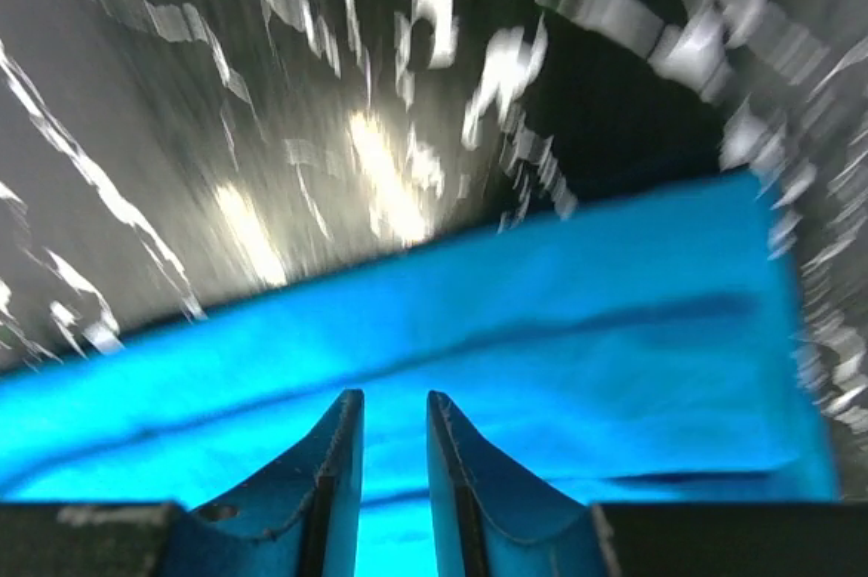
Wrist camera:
Question: whats the distance gripper tips -> the blue cloth @ x=612, y=343
Tell me briefly.
Answer: Measured at the fingertips, my distance to the blue cloth @ x=612, y=343 is 5.6 cm.

